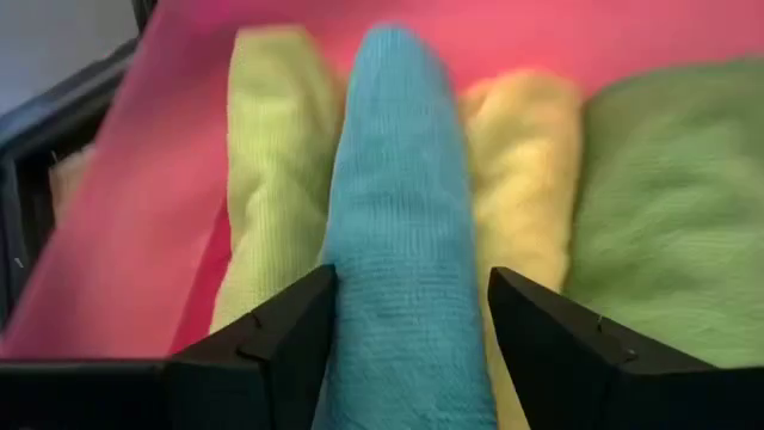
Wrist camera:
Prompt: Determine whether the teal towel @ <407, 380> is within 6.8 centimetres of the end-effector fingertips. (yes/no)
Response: Yes.

